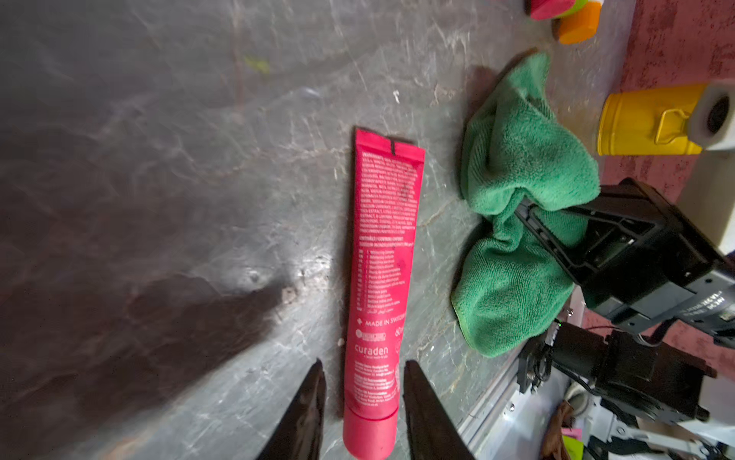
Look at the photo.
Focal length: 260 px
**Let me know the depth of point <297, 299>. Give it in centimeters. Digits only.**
11.6

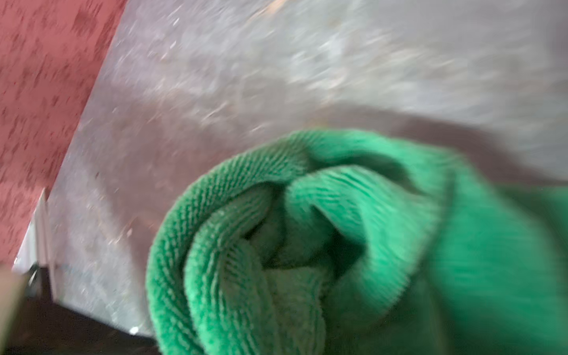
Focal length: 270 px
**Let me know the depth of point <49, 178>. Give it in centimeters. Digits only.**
49.9

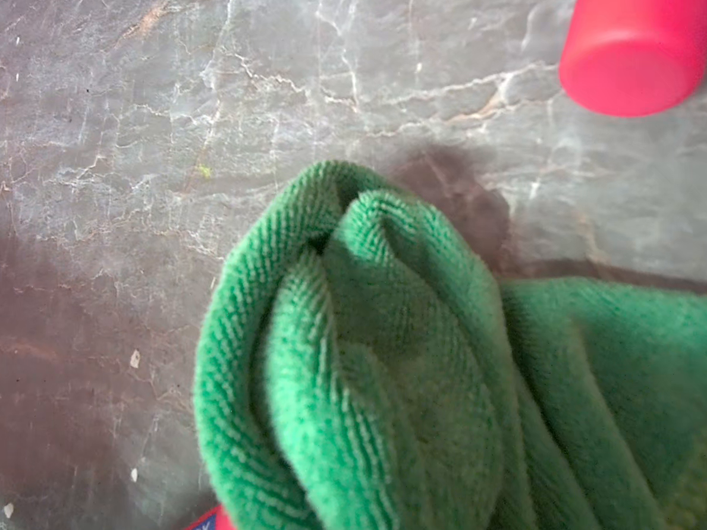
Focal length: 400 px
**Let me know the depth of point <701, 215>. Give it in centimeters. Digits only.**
8.4

